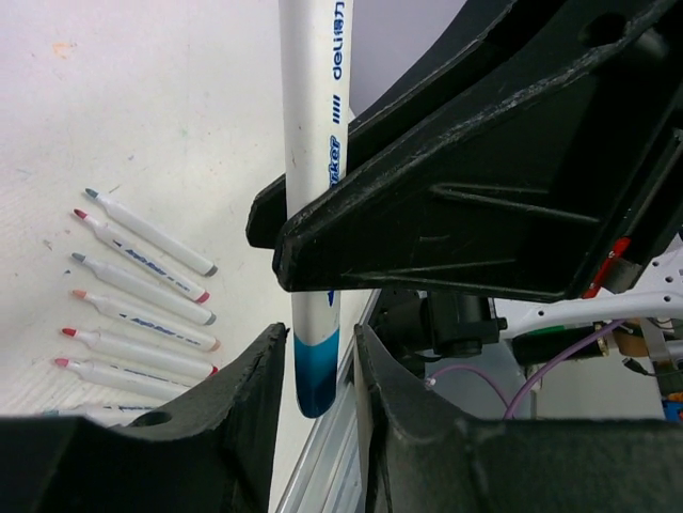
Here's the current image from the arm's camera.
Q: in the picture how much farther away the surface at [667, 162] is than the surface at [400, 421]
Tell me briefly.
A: Measured from the camera, the surface at [667, 162] sits behind the surface at [400, 421] by 0.031 m.
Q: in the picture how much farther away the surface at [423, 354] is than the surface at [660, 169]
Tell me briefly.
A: Measured from the camera, the surface at [423, 354] sits behind the surface at [660, 169] by 0.425 m.
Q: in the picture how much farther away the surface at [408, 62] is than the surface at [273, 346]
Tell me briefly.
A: Measured from the camera, the surface at [408, 62] sits behind the surface at [273, 346] by 0.482 m.
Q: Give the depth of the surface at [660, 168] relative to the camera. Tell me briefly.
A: In this image, the depth of the surface at [660, 168] is roughly 0.100 m.
